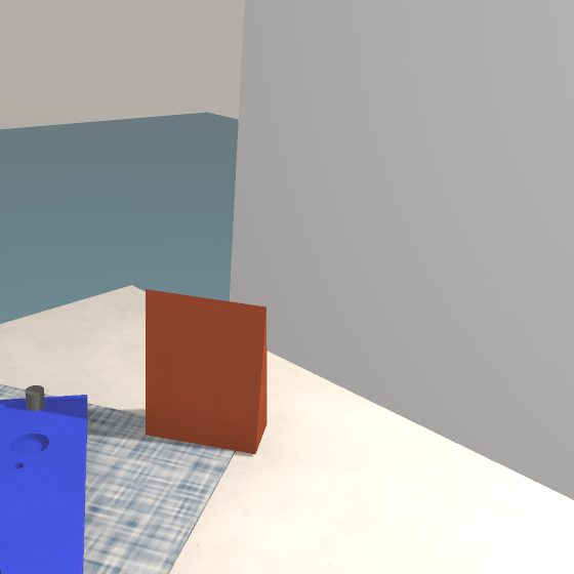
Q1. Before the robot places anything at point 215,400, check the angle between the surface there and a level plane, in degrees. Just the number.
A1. 90

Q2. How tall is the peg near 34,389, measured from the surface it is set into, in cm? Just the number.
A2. 1.5

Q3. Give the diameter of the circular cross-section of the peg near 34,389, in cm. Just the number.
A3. 1.4

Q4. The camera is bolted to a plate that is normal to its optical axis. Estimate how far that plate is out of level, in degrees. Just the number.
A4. 68

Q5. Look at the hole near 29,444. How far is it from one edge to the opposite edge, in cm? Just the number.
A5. 2.6

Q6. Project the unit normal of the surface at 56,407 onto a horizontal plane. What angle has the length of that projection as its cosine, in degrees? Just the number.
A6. 90

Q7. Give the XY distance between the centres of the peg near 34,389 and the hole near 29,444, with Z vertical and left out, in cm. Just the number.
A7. 5.0

